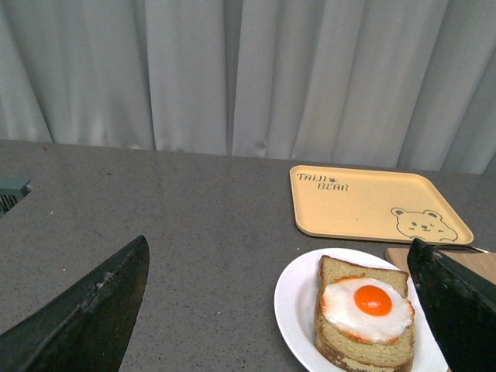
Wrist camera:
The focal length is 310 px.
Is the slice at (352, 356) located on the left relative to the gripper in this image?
No.

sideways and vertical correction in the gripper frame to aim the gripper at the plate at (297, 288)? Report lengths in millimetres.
Right by 54mm, down by 241mm.

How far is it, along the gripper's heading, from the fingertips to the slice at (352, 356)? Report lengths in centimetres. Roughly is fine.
~10cm.

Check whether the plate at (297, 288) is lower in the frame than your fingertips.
Yes.

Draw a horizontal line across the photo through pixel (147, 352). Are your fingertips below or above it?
Above.

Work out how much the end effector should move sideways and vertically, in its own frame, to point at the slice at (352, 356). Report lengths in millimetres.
Right by 93mm, down by 225mm.

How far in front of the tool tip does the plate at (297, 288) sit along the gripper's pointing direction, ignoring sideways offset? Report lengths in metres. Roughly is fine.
~0.20m.

